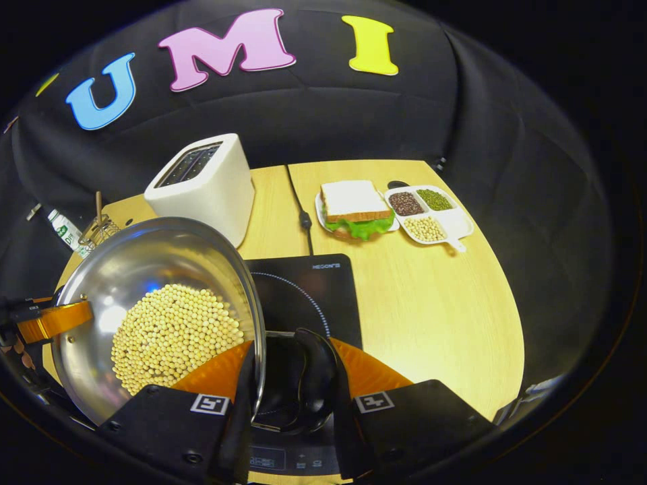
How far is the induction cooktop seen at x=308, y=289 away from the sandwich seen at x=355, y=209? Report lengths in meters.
Looks like 0.162 metres.
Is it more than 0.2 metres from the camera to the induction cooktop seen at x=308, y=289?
Yep
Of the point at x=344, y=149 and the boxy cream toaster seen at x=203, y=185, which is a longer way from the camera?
It's the point at x=344, y=149.
